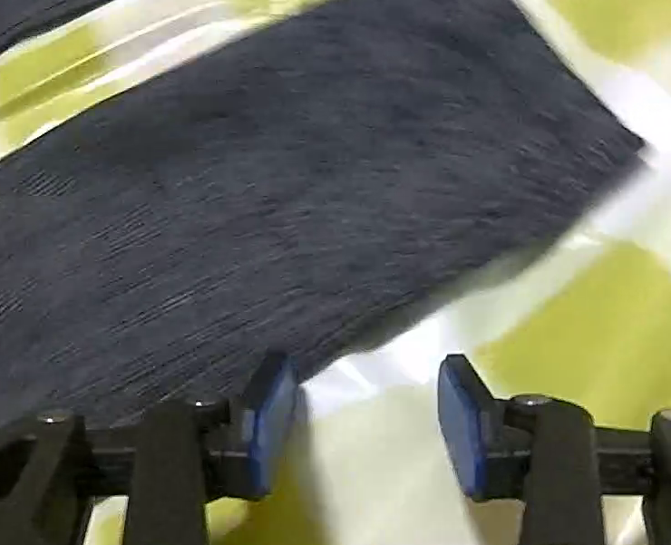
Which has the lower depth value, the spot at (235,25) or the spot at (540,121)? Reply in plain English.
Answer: Of the spot at (235,25) and the spot at (540,121), the one in front from the camera's view is the spot at (540,121).
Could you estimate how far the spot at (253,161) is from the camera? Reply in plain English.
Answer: In camera coordinates, the spot at (253,161) has a depth of 21.5 cm.
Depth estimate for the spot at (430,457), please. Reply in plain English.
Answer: The camera sees the spot at (430,457) at a depth of 15.5 cm.
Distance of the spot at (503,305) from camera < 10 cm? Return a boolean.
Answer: False
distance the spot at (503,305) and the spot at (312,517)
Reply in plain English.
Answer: Between the spot at (503,305) and the spot at (312,517), the distance is 7.3 cm.
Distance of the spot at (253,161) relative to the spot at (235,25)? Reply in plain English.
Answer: The direct distance between the spot at (235,25) and the spot at (253,161) works out to 8.1 cm.
